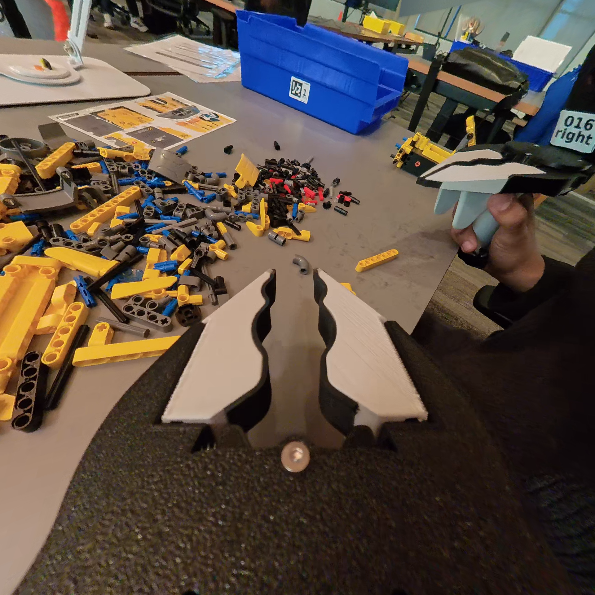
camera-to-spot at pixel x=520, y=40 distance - 175 inches
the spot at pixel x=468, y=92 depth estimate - 49 inches
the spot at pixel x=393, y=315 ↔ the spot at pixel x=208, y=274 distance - 6 inches
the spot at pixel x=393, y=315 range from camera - 8 inches
